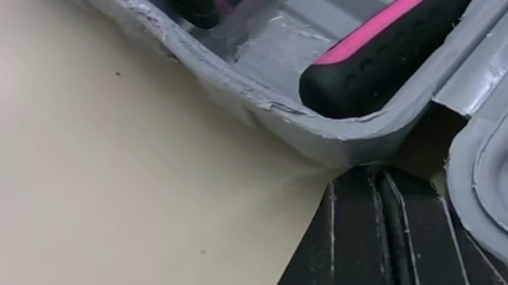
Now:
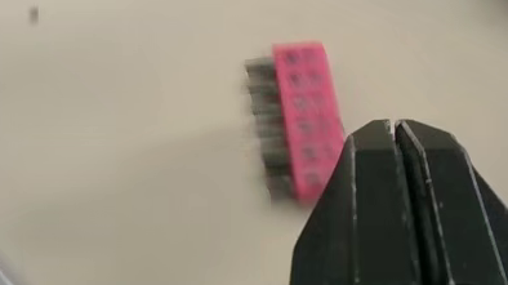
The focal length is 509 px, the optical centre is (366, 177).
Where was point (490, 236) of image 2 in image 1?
on the gripper
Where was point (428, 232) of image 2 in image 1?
on the gripper
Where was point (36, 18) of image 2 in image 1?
out of view
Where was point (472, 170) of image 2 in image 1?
on the gripper
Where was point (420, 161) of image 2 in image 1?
on the gripper
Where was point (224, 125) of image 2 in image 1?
out of view
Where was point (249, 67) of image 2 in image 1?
out of view
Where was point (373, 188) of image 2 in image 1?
on the gripper
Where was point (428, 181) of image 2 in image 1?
on the gripper
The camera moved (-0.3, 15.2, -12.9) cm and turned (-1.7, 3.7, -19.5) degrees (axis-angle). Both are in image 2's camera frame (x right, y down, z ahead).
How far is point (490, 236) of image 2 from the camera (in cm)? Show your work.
In image 1: it moves with the camera, so can't triangulate
Estimated depth ≈ 6.4 cm
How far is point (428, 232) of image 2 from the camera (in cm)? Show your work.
In image 1: it moves with the camera, so can't triangulate
Estimated depth ≈ 6.4 cm
